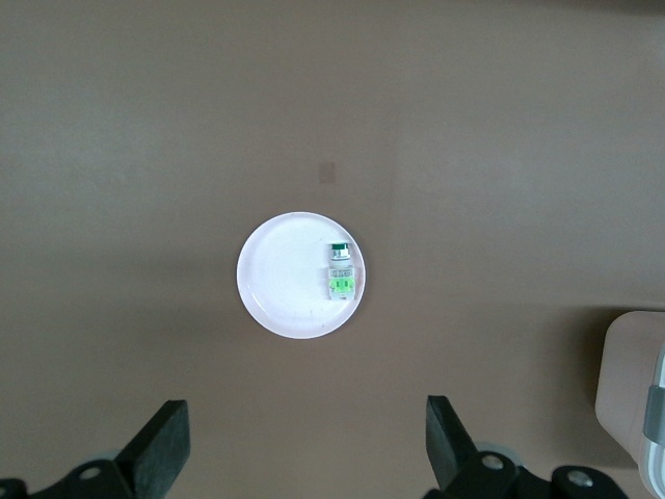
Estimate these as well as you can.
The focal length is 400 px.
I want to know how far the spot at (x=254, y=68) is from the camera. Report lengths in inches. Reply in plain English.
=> The spot at (x=254, y=68) sits 22.3 in from the camera.
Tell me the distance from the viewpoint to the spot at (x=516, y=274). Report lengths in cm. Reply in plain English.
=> The camera sees the spot at (x=516, y=274) at a depth of 59.8 cm.
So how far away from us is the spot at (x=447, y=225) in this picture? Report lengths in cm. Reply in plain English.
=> From where the picture was taken, the spot at (x=447, y=225) is about 59.1 cm away.
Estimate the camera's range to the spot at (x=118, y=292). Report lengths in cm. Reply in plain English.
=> From where the picture was taken, the spot at (x=118, y=292) is about 60.2 cm away.
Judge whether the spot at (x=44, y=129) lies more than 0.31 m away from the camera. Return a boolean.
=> True
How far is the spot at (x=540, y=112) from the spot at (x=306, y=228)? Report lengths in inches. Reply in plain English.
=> A straight line from the spot at (x=540, y=112) to the spot at (x=306, y=228) would be 14.8 in long.
